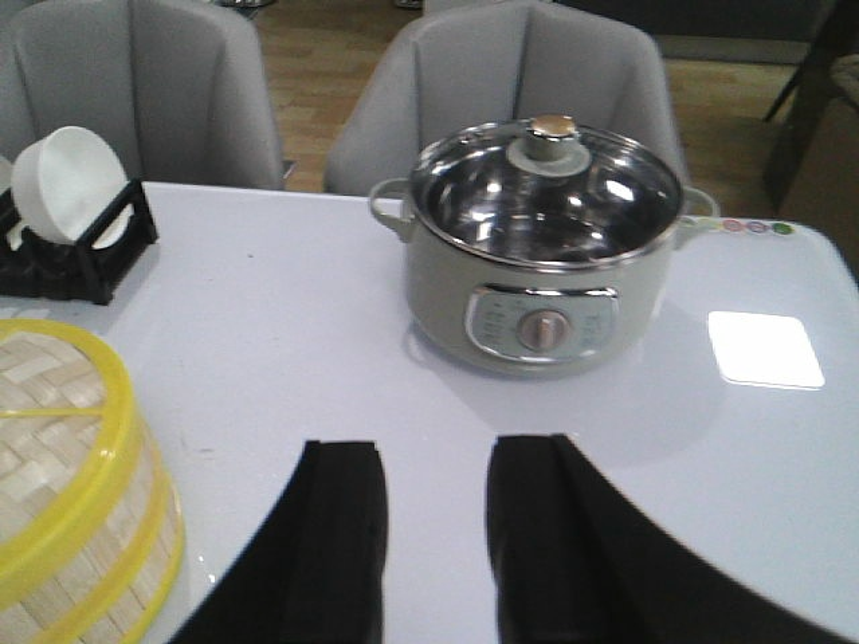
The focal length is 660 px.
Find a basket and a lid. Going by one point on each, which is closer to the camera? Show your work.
Basket: pixel (90, 519), depth ~ 35.7 cm
Lid: pixel (544, 188), depth ~ 56.0 cm
Compare the depths: 35.7 < 56.0
Closer: basket
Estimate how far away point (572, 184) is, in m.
0.563
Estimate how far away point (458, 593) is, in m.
0.454
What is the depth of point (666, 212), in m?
0.561
